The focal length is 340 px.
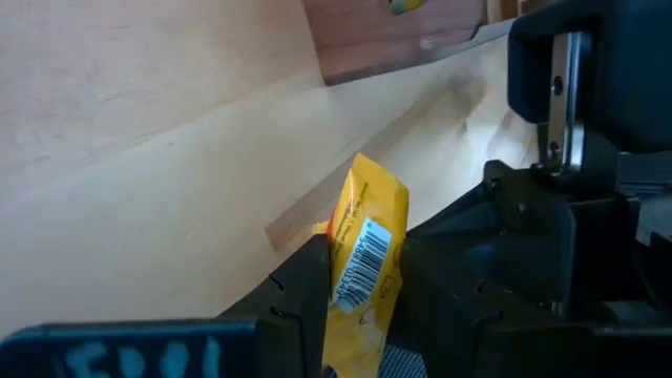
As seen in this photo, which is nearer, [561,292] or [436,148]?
[561,292]

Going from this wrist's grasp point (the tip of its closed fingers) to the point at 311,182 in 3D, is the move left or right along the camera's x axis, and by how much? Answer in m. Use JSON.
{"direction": "left", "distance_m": 0.021}

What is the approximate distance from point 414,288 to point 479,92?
27.4 centimetres

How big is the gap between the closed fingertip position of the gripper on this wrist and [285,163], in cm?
4.7

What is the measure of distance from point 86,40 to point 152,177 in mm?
35

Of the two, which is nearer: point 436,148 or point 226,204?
point 226,204

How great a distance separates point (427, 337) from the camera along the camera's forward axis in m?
0.08

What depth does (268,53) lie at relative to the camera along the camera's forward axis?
0.12 meters

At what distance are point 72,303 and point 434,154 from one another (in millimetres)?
212

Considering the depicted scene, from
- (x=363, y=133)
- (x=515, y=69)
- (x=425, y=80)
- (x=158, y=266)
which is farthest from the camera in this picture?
(x=425, y=80)

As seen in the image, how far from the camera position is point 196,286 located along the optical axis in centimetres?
10.2

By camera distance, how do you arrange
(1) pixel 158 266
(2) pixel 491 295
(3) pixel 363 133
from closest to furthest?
(2) pixel 491 295
(1) pixel 158 266
(3) pixel 363 133

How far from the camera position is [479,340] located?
0.198ft

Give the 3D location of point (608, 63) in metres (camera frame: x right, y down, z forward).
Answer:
(0.066, -0.031, 0.082)

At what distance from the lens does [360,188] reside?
102mm

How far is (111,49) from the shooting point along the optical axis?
0.272 ft

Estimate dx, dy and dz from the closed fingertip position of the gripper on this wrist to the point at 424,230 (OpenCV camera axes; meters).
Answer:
(0.021, -0.005, 0.015)

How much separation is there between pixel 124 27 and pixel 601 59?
0.393 ft

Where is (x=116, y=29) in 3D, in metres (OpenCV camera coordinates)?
(-0.055, -0.040, 0.084)

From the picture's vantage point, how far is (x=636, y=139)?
8.5 centimetres

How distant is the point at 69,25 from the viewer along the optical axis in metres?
0.08

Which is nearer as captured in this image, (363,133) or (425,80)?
(363,133)

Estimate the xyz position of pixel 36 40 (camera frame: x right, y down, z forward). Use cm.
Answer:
(-6.5, -3.3, 7.2)

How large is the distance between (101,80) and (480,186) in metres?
0.13

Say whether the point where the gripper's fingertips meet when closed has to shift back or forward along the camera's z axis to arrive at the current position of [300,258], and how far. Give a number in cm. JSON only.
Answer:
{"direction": "back", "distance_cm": 2.3}

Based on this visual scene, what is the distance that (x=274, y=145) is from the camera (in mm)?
125

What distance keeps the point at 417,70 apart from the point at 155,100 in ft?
0.54
